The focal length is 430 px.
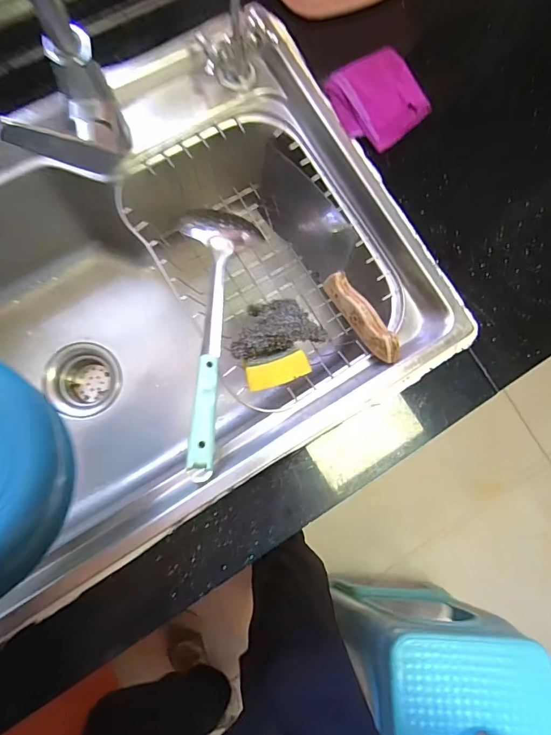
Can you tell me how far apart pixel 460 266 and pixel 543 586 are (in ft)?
4.073

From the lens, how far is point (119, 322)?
68.9 centimetres

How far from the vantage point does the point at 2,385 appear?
318 mm

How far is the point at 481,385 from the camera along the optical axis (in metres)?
0.472

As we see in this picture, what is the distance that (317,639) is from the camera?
537mm

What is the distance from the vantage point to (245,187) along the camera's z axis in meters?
0.597

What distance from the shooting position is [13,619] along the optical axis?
0.389 metres

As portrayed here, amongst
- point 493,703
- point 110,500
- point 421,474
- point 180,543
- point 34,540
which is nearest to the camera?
point 34,540

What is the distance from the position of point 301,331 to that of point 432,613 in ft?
3.277

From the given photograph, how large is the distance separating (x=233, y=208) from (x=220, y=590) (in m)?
0.962

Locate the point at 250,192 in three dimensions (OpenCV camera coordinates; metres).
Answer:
(-0.034, -0.241, 0.595)

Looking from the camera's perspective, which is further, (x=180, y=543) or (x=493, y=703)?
(x=493, y=703)

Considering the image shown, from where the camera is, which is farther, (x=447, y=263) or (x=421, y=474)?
(x=421, y=474)

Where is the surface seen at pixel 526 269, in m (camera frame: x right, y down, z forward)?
(0.288, -0.113, 0.496)

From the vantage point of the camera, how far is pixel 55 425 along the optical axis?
350 millimetres

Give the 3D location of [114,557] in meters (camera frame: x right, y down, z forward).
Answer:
(-0.153, 0.179, 0.408)

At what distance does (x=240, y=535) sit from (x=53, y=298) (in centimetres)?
45.8

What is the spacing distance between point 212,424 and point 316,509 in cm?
13.7

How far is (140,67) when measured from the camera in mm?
497

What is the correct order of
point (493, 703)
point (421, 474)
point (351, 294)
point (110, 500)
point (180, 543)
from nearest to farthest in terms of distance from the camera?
point (180, 543) → point (351, 294) → point (110, 500) → point (493, 703) → point (421, 474)

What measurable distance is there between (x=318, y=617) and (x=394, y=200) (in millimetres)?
541

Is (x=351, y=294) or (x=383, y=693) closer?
(x=351, y=294)

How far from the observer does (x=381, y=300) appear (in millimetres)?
503
